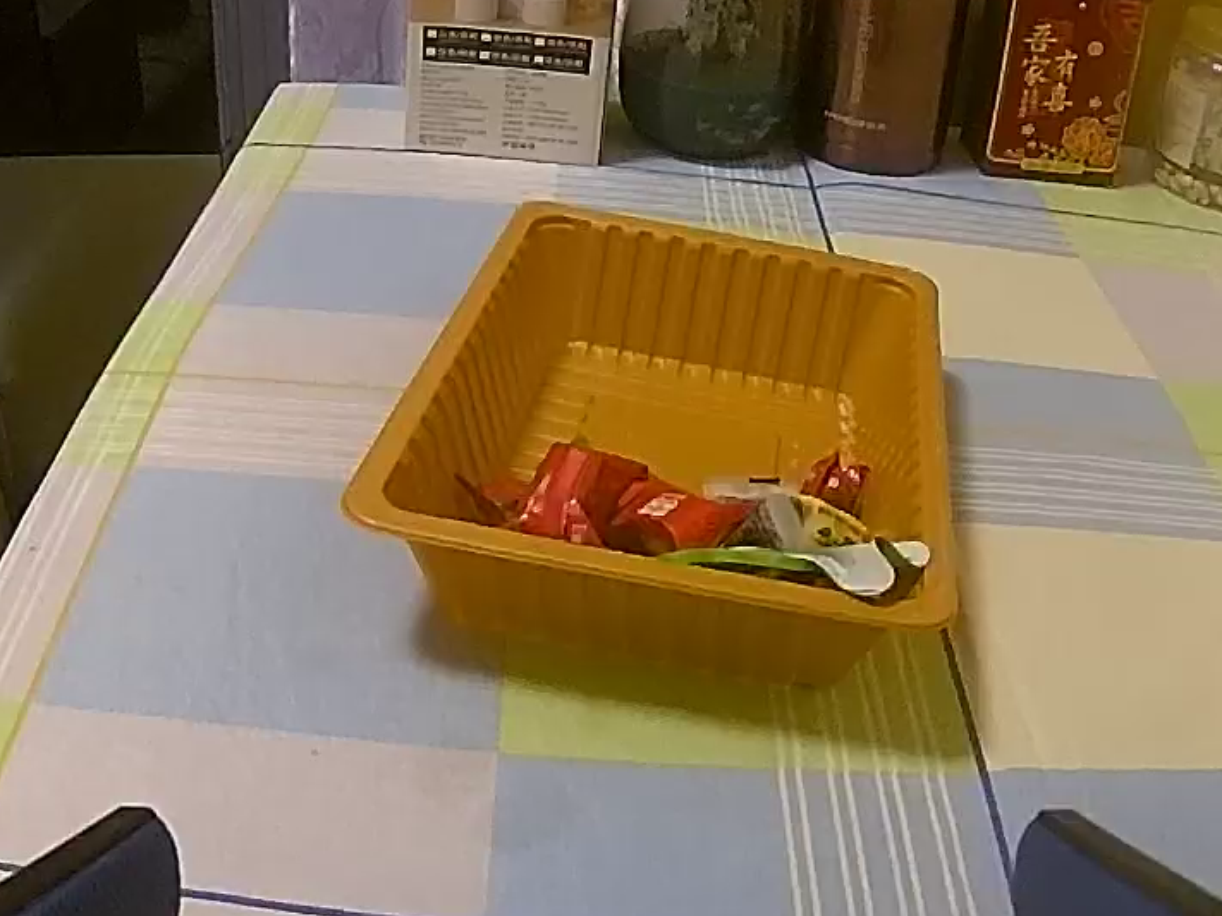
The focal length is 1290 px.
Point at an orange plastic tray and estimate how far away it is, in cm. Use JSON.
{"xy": [497, 317], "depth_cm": 57.0}
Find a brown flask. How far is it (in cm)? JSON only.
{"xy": [892, 33], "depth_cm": 81.1}
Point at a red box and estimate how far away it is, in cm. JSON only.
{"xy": [1064, 76], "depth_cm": 82.8}
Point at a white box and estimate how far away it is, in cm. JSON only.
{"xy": [514, 16], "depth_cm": 77.4}
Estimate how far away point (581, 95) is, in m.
0.806
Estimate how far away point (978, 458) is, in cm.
60.2
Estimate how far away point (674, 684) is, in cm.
47.1
